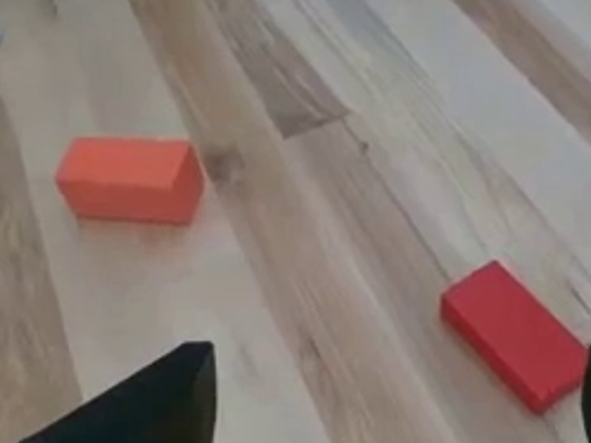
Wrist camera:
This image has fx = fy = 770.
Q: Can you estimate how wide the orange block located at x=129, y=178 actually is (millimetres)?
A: 39 millimetres
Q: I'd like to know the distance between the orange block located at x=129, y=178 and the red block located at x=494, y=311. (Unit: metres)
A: 0.177 metres
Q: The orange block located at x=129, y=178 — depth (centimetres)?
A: 36.1 centimetres
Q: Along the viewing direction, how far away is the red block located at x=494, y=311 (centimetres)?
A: 31.2 centimetres
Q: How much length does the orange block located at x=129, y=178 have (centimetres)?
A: 6.8 centimetres
